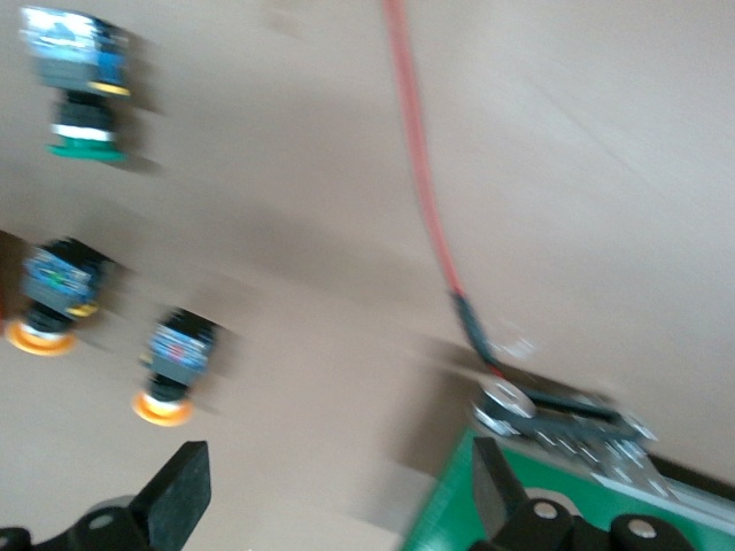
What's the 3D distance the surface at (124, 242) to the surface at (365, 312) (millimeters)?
177 millimeters

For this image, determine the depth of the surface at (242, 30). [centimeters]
25.7 centimeters

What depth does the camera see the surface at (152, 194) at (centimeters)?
29.7 centimeters

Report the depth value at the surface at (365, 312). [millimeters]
313 millimeters

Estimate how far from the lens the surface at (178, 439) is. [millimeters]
370 millimeters

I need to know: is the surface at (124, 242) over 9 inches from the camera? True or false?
true

